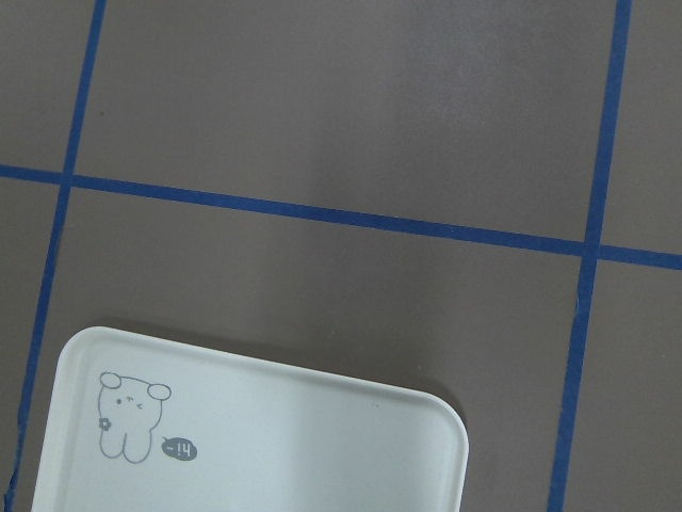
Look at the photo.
Seen from the camera, the surface at (14, 369) lies at a depth of 39.9 cm.
As far as I can tell, the surface at (526, 30) is 35.1 cm from the camera.
The surface at (416, 313) has a depth from the camera of 35.2 cm.
The depth of the surface at (566, 249) is 33.9 cm.
